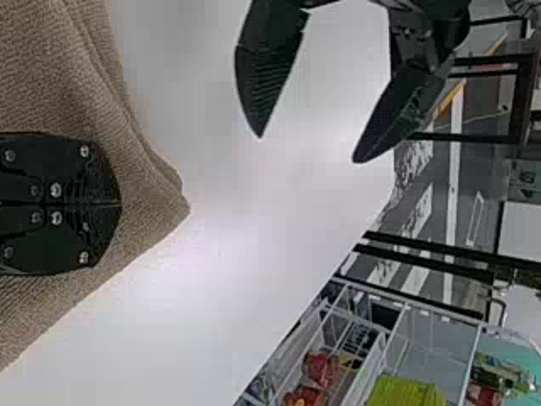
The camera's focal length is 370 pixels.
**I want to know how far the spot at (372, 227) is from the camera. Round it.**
roughly 293 cm

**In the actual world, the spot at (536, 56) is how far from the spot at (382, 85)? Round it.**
roughly 112 cm

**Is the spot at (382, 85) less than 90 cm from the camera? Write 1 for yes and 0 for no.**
1

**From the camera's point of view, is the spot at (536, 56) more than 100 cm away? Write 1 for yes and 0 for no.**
1

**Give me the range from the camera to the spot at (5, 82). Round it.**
roughly 17 cm

